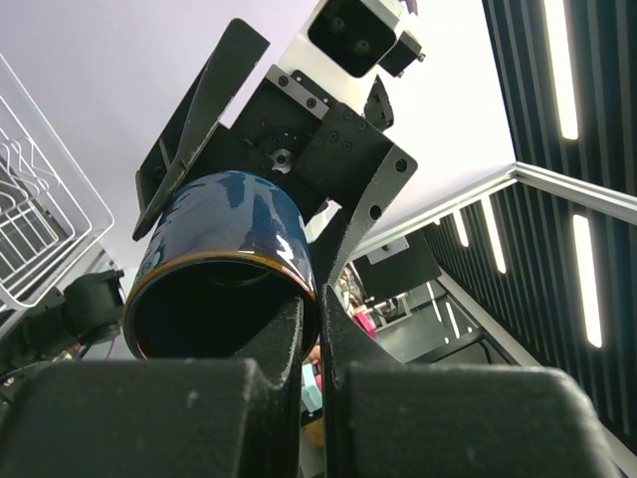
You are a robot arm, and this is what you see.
Need depth of the spot at pixel column 548, row 15 from the camera.
Answer: Approx. 79.6 inches.
Can you tell me which is farther away, the spot at pixel column 572, row 352 or the spot at pixel column 27, row 205?
Answer: The spot at pixel column 572, row 352.
How far back from the lens is the spot at pixel column 29, row 298?
Answer: Approx. 21.8 inches.
Could you work out the distance between the spot at pixel column 216, row 177 and the spot at pixel column 572, row 352?
Answer: Approx. 162.1 inches.
Say the depth of the spot at pixel column 602, row 284.
Answer: Approx. 105.0 inches.
Give the depth of the spot at pixel column 216, row 177 relative to the camera.
Answer: Approx. 6.2 inches.
